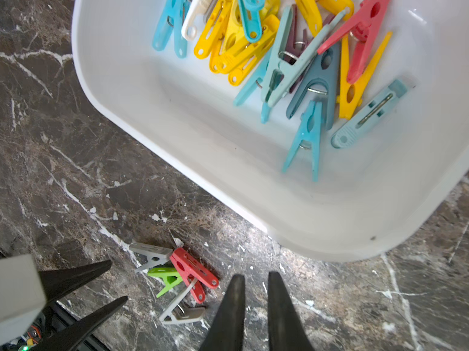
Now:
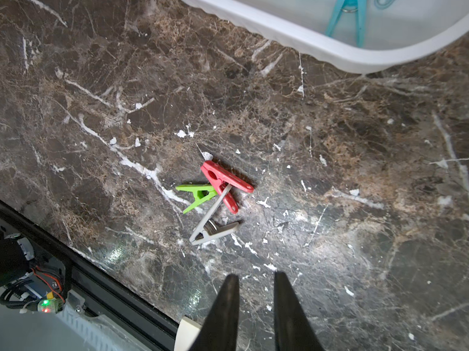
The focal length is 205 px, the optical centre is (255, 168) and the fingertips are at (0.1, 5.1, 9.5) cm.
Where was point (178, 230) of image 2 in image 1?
[151, 302]
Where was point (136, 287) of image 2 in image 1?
[111, 345]
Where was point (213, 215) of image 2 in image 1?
[182, 300]
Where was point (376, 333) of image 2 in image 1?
out of view
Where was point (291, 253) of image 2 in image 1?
[252, 345]
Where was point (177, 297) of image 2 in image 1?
out of view
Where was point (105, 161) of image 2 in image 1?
[85, 226]
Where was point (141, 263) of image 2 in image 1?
[117, 324]
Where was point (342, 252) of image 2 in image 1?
out of view
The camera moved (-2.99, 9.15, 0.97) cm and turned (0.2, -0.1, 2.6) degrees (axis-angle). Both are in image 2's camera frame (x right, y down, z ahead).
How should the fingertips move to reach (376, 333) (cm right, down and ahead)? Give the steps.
In image 1: out of view, so can't triangulate
Depth ~ 18.3 cm
Right of the camera ~ 10.9 cm
Down from the camera ~ 13.9 cm
Offset = (right, down, depth) - fingertips = (10.9, 13.9, 18.3) - (0.1, 5.1, 9.5) = (10.8, 8.8, 8.8) cm
Between the fingers? no
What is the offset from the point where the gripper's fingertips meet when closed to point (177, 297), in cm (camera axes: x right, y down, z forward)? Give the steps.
In image 1: out of view, so can't triangulate
Depth ~ 25.4 cm
Right of the camera ~ -9.7 cm
Down from the camera ~ 15.0 cm
Offset = (right, down, depth) - fingertips = (-9.7, 15.0, 25.4) - (0.1, 5.1, 9.5) = (-9.8, 9.9, 15.9) cm
Between the fingers? no
